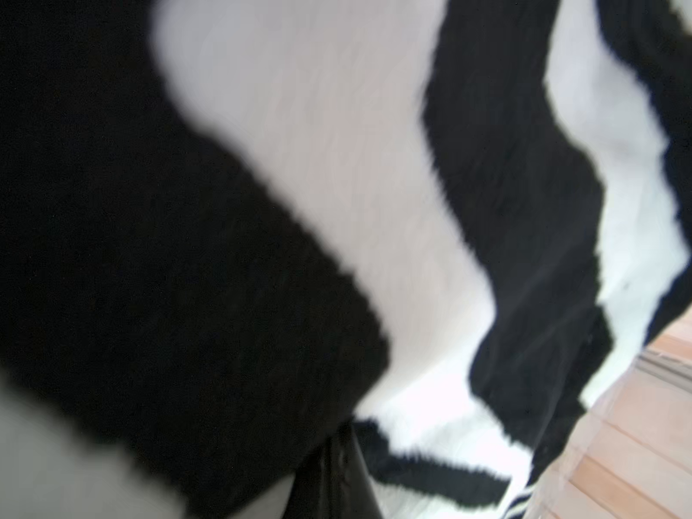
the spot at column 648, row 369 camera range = 58 centimeters
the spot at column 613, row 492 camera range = 54 centimeters
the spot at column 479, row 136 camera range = 8 centimeters
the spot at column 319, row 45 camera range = 5 centimeters
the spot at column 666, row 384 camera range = 56 centimeters
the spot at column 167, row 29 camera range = 5 centimeters
